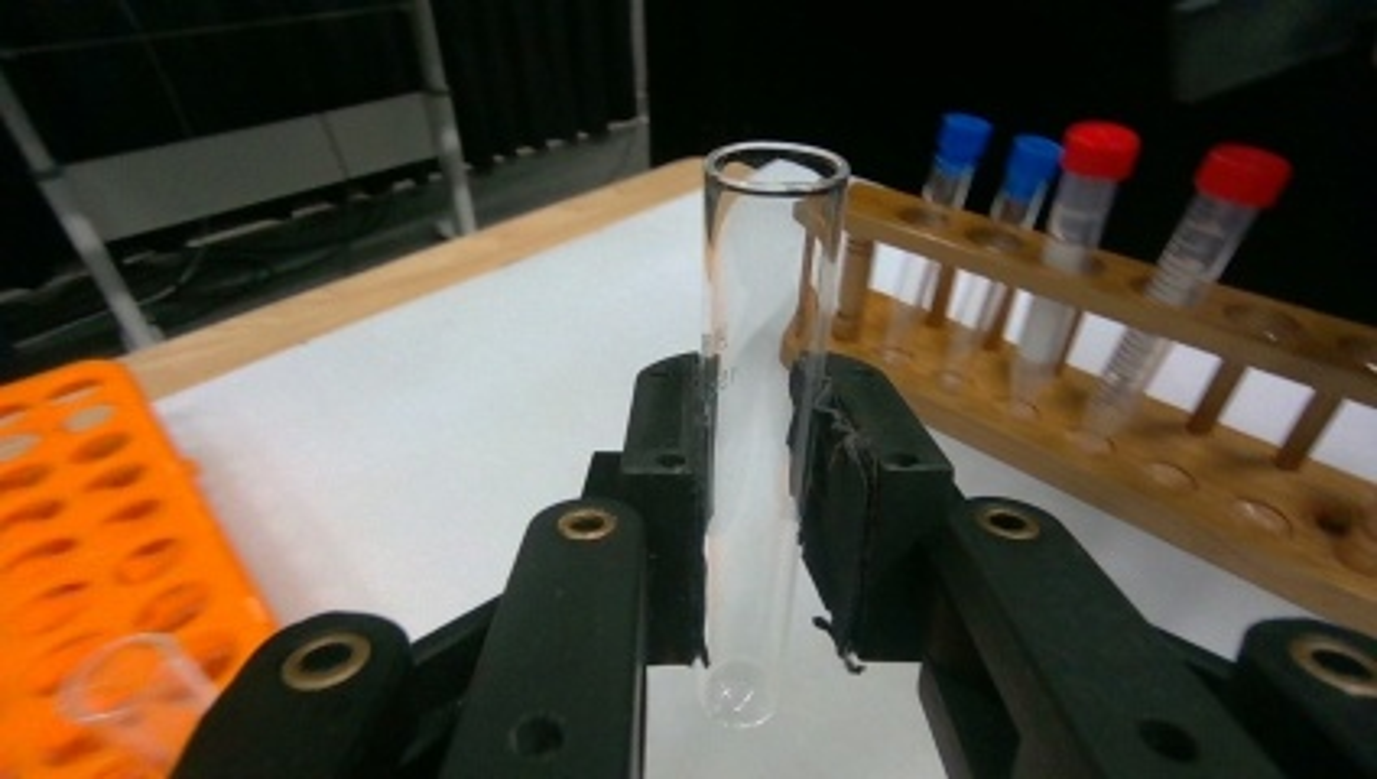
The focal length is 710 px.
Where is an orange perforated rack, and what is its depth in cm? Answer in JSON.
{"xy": [118, 556], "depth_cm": 20.0}
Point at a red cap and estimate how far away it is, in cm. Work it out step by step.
Pixel: (1245, 173)
Opposite edges: (1207, 162), (1284, 188)
Size in pixels = sqrt((1284 - 1207)^2 + (188 - 162)^2) = 81 px
True size ≈ 2.3 cm
Depth = focal length * true size / size in pixels = 710 * 2.3 / 81 = 20.2 cm
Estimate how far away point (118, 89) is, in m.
1.449
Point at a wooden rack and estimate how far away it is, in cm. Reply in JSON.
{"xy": [1225, 494], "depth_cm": 26.1}
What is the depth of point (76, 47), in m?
1.329
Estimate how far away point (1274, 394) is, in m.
0.329
